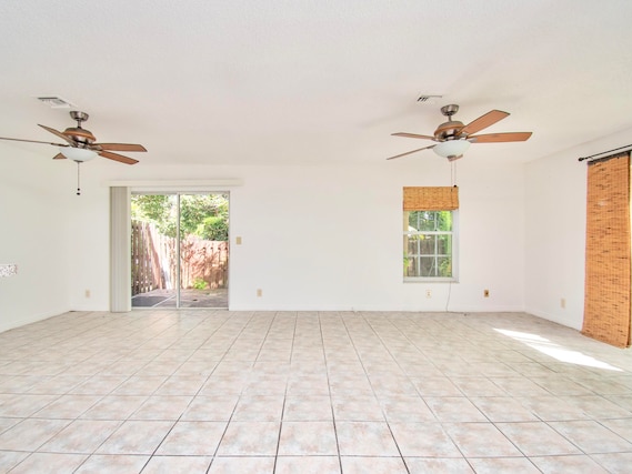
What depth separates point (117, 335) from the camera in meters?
3.40

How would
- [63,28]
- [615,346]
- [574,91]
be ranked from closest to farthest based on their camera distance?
[63,28] < [574,91] < [615,346]

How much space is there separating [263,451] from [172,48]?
2.39 metres

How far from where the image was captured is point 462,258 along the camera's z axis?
486 centimetres

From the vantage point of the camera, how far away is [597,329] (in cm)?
360

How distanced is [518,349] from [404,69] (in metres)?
2.98

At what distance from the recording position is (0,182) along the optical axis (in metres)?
3.46

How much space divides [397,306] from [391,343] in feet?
5.09

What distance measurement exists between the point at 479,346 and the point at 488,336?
451 millimetres

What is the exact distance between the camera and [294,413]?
1929 millimetres

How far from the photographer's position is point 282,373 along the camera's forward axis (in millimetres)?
2503

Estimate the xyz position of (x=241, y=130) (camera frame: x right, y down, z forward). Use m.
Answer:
(-0.81, -1.15, 3.15)

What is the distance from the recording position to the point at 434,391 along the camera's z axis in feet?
7.46

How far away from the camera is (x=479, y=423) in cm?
190

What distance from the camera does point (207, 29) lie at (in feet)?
5.32

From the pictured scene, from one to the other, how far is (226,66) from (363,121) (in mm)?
1470

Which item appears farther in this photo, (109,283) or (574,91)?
(109,283)

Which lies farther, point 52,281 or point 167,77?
point 52,281

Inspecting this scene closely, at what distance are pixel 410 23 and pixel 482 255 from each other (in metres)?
4.14

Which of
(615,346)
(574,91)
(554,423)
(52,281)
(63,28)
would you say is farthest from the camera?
(52,281)

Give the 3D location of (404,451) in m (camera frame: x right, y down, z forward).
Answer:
(0.47, 1.16, 1.63)

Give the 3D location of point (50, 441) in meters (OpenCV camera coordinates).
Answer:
(-1.51, 1.16, 1.59)
